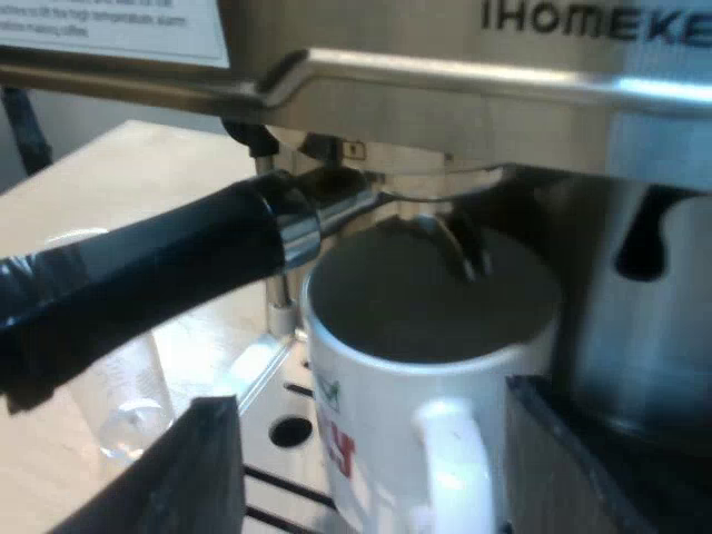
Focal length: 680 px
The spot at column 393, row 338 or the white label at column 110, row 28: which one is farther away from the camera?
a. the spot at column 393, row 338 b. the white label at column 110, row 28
a
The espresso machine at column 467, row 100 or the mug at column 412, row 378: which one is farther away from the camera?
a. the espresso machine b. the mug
b
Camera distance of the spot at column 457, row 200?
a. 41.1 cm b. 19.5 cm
b
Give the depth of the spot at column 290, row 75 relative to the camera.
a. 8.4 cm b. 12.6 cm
b
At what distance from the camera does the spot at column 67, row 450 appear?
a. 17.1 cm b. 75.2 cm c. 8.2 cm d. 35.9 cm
d
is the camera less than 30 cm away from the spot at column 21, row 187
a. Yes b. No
b
